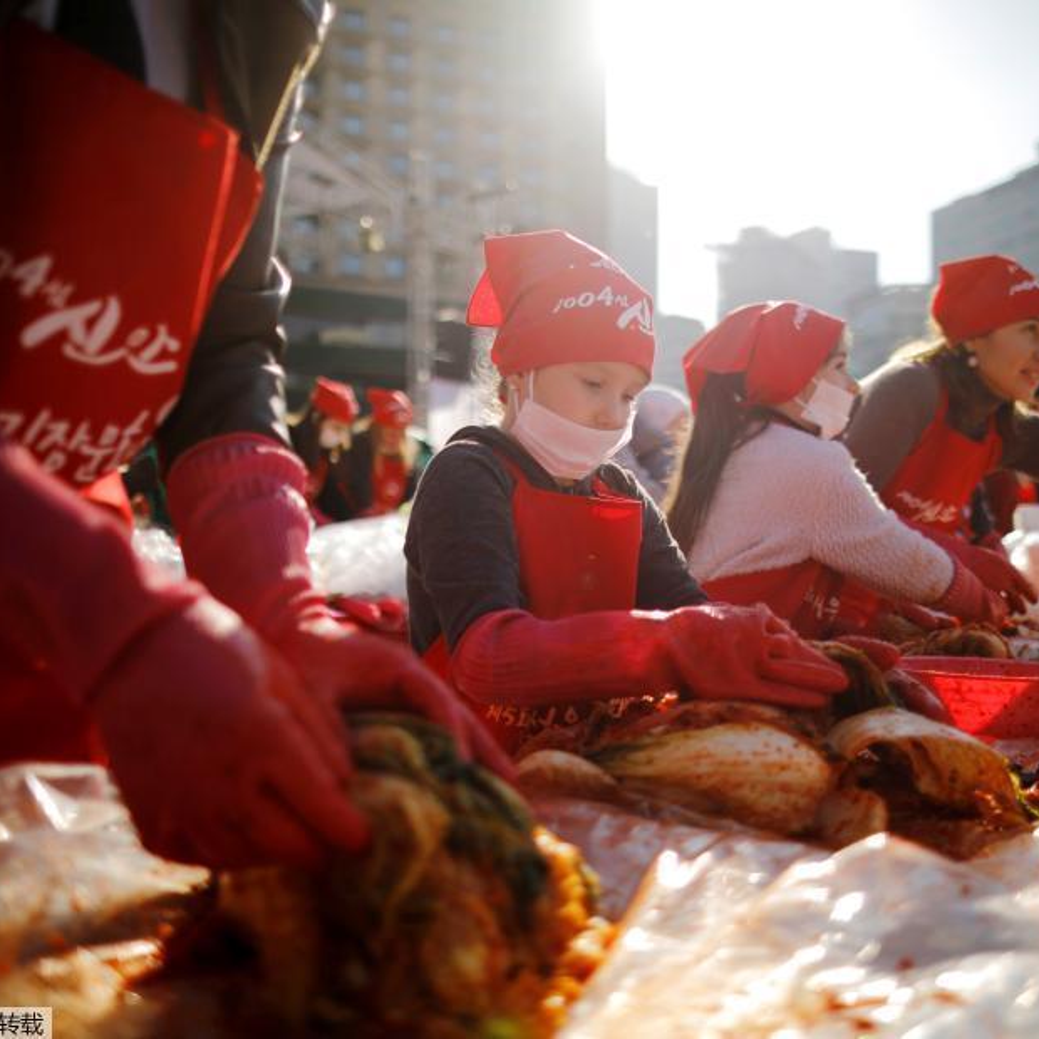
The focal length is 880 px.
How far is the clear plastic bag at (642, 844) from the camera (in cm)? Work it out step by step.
Edges: (532, 798), (818, 855)
Actual size ≈ 33.9 cm
Size in the image = √((818 - 532)² + (855 - 798)²) = 292 px
Depth = focal length × actual size / size in the image = 880 × 33.9 / 292 = 102.2 cm
